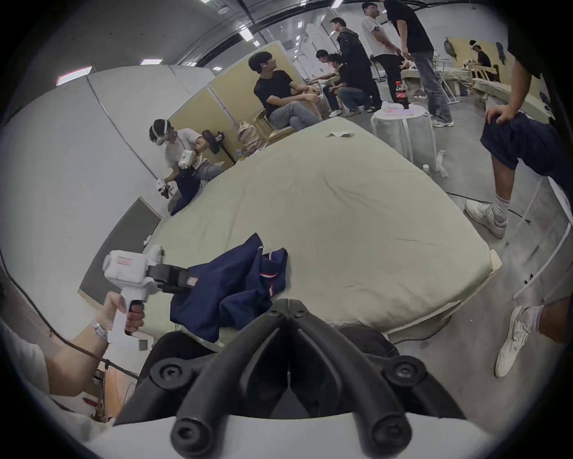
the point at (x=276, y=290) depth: 31.4 cm
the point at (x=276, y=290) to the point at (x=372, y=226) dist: 22.5 cm
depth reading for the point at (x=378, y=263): 25.6 cm
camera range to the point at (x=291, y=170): 64.2 cm
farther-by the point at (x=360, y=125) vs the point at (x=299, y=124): 64.9 cm
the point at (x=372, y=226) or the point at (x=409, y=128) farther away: the point at (x=409, y=128)
